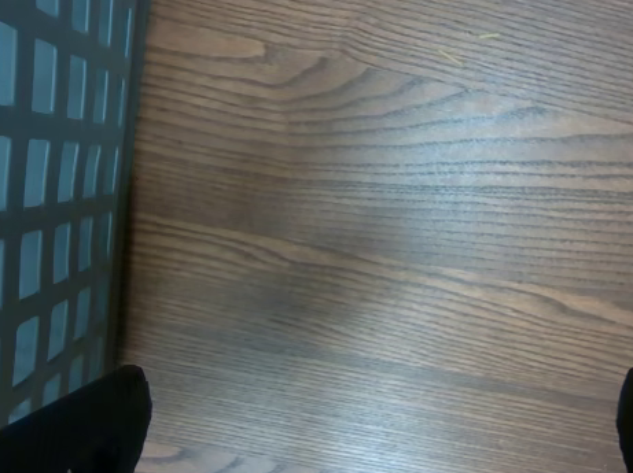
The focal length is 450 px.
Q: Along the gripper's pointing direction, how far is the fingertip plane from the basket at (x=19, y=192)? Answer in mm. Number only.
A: 87
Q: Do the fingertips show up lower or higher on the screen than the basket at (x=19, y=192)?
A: lower
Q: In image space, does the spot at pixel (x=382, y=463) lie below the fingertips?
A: yes
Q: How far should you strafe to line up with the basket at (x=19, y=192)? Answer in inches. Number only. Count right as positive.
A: -5.4
